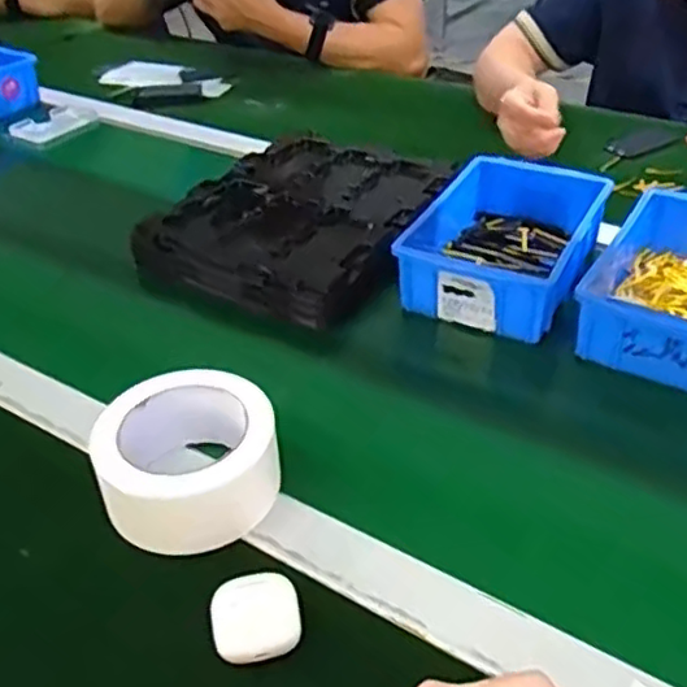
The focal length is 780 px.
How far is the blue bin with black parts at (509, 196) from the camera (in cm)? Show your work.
Endpoints: (398, 236), (576, 283)
Actual size ≈ 16.5 cm
Size in pixels = √((576 − 398)² + (283 − 236)²) = 184 px
Distance = focal length × actual size / size in pixels = 780 × 16.5 / 184 = 69.9 cm
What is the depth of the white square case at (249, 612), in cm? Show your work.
Endpoints: (209, 618), (301, 618)
Actual size ≈ 4.9 cm
Size in pixels = 301 − 209 = 92 px
Distance = focal length × actual size / size in pixels = 780 × 4.9 / 92 = 41.5 cm
